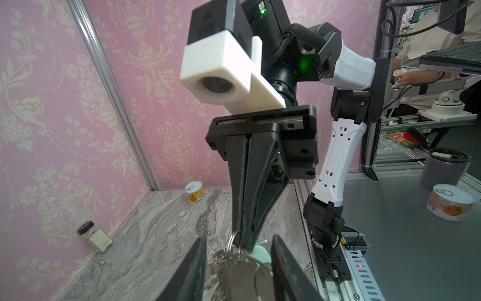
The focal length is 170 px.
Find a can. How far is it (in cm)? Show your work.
Pixel: (194, 188)
Edges: (191, 182), (200, 201)
Apparent size = √((200 − 191)² + (201 − 182)²) = 21 px
Real size ≈ 8.6 cm
Depth = focal length × real size / apparent size = 170 × 8.6 / 21 = 69.6 cm
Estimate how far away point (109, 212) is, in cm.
67.5
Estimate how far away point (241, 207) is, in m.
0.13
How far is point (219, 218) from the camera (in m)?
0.63
